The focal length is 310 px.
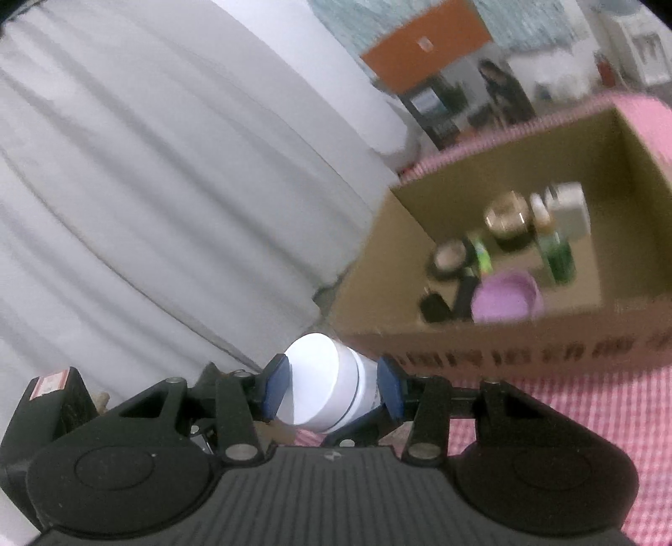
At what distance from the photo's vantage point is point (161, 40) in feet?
3.053

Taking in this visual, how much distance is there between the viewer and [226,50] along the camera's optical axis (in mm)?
1084

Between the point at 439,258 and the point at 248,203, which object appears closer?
the point at 439,258

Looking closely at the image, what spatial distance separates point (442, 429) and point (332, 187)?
1.420 m

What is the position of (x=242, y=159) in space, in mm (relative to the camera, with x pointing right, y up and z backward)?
(-382, 524, -1198)

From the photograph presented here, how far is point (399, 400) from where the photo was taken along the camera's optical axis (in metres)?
0.092

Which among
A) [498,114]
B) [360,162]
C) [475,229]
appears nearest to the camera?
[475,229]

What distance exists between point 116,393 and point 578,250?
1.244 metres

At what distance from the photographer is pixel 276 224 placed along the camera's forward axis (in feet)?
4.286

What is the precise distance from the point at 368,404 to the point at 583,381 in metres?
0.192

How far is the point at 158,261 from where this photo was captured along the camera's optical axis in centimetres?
100.0

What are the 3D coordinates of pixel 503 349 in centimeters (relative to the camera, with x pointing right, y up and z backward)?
(11.6, -4.3, -19.1)

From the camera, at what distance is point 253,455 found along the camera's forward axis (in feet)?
0.181

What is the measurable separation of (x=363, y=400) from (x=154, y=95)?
1.382 m

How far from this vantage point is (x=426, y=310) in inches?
13.55

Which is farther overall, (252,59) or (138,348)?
(252,59)

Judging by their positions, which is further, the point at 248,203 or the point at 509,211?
the point at 248,203

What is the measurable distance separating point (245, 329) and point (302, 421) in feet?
3.731

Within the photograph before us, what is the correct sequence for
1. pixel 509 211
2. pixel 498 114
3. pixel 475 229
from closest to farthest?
1. pixel 509 211
2. pixel 475 229
3. pixel 498 114

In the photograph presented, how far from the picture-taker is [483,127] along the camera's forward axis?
3.123 ft

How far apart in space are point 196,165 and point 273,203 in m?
0.368

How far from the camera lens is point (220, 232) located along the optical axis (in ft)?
3.829

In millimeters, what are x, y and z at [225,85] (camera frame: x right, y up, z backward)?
(-490, 905, -1152)
